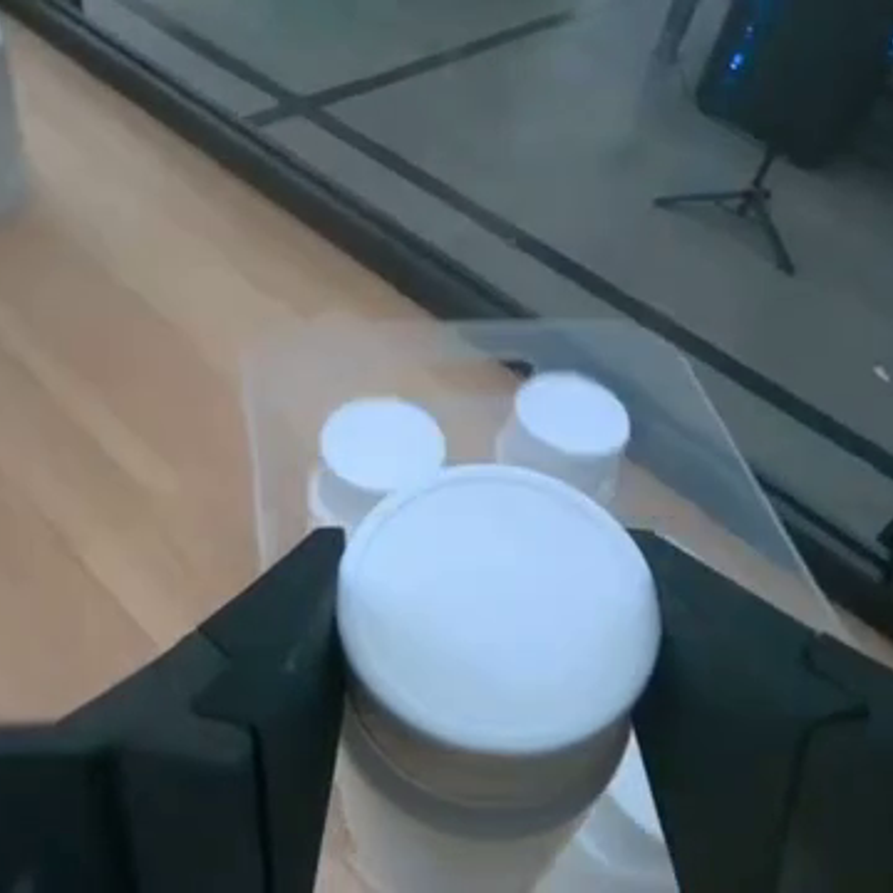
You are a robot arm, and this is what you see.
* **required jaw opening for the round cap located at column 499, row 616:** 3 cm
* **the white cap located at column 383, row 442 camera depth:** 22 cm
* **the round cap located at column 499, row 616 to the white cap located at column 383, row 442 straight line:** 14 cm
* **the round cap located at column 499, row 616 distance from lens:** 9 cm
